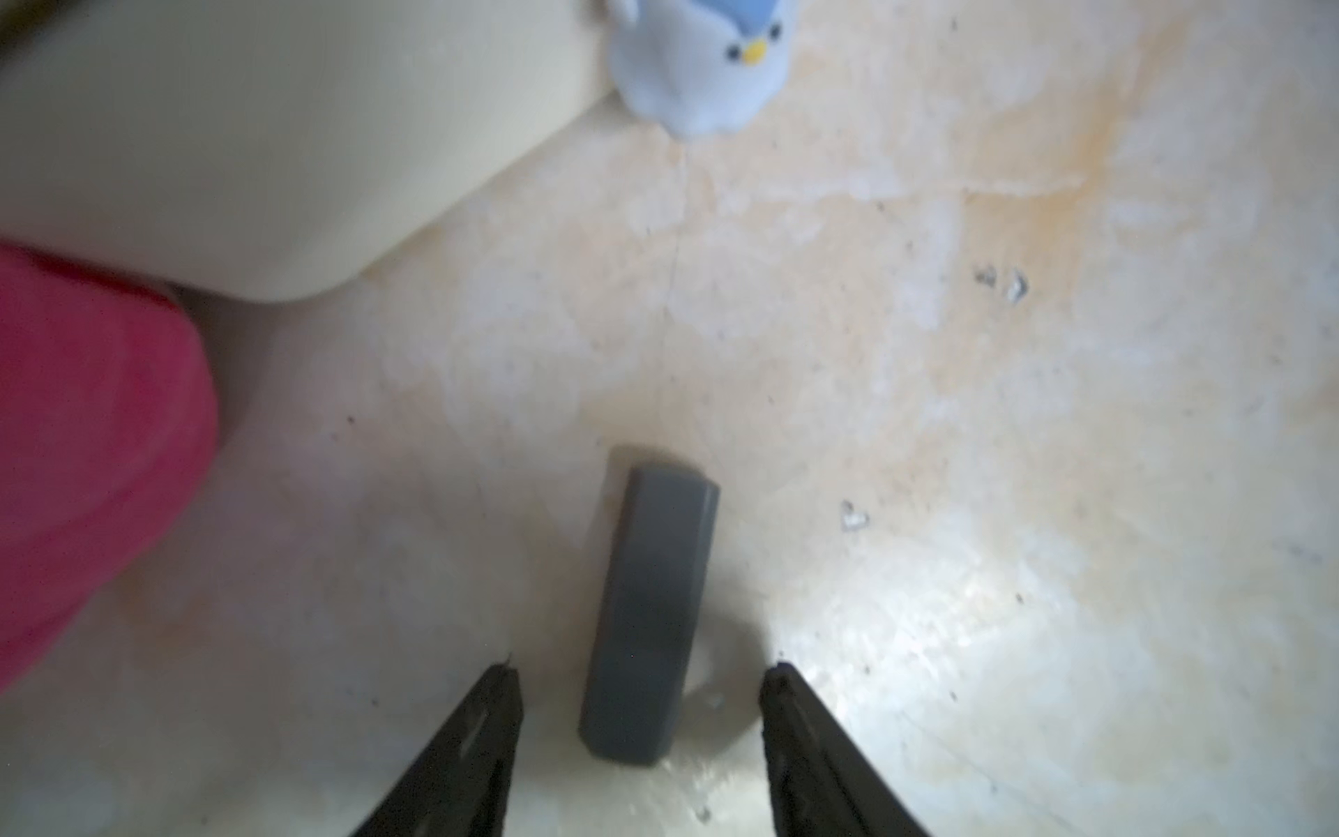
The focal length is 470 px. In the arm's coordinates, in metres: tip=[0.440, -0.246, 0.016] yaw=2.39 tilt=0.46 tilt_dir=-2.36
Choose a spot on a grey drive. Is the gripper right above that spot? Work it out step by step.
Grey drive: pixel (651, 616)
Where the gripper would land: (651, 684)
Error right in the image ≈ 0.000 m
Error up in the image ≈ 0.015 m
Image right, in the arm's axes = (cos(yaw), sin(yaw)) = (cos(2.39), sin(2.39)) = (-0.731, 0.683)
Image up, in the arm's axes = (-sin(yaw), cos(yaw)) = (-0.683, -0.731)
Move = error right × image right + error up × image up = 0.000 × (-0.731, 0.683) + 0.015 × (-0.683, -0.731) = (-0.010, -0.011) m
Target = tip + move = (0.440, -0.246) + (-0.010, -0.011) = (0.430, -0.257) m
Distance to move = √((-0.010)² + (-0.011)²) = 0.015 m
Lined up (within 0.02 m)? 0.015 < 0.02, so yes
